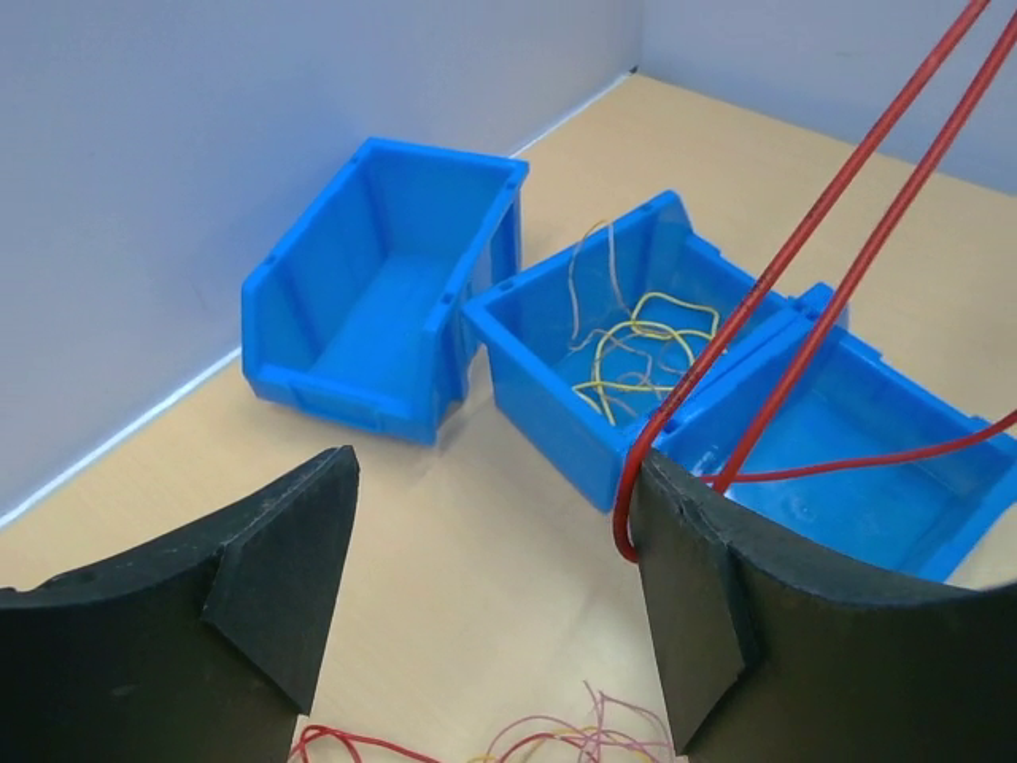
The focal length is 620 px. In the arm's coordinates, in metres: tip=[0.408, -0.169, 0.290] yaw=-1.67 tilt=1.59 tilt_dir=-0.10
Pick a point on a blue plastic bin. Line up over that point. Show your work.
Blue plastic bin: at (358, 340)
Going straight down, the gripper lands at: (532, 720)
Gap right in the image ≈ -0.146 m
Gap up in the image ≈ 0.298 m
Image right, in the arm's axes = (cos(yaw), sin(yaw)) = (cos(-1.67), sin(-1.67)) = (-0.099, -0.995)
Image up, in the arm's axes = (-sin(yaw), cos(yaw)) = (0.995, -0.099)
Move = gap right * image right + gap up * image up = -0.146 * (-0.099, -0.995) + 0.298 * (0.995, -0.099) = (0.311, 0.116) m
New position = tip + move = (0.408, -0.169) + (0.311, 0.116) = (0.719, -0.053) m
Distance to move = sqrt(0.311^2 + 0.116^2) = 0.332 m
Lined up to begin with (within 0.02 m)? 0.332 >= 0.02, so no
